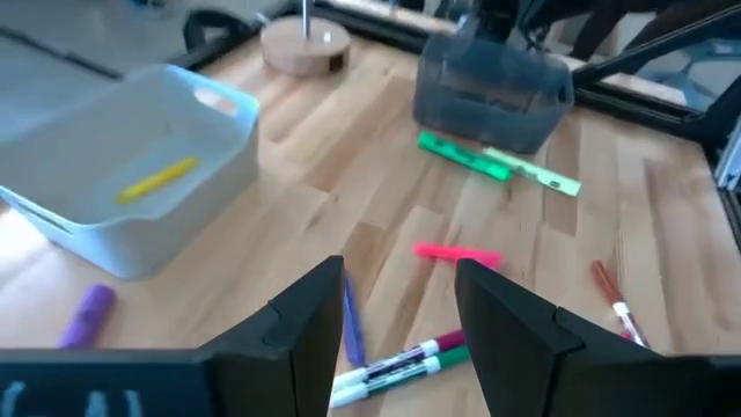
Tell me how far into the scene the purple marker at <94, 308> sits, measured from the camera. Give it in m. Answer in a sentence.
The camera is separated from the purple marker at <94, 308> by 0.280 meters.
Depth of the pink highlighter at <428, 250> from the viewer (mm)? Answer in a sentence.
The pink highlighter at <428, 250> lies at roughly 366 millimeters from the camera.
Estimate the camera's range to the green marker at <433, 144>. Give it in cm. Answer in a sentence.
The estimated depth of the green marker at <433, 144> from the camera is 47.2 centimeters.
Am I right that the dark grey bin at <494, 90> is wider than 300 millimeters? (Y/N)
N.
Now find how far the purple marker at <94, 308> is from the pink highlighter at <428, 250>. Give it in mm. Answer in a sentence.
Taking depth into account, the pink highlighter at <428, 250> and the purple marker at <94, 308> are 281 millimeters apart.
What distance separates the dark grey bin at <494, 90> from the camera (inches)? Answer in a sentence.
The estimated depth of the dark grey bin at <494, 90> from the camera is 23.5 inches.
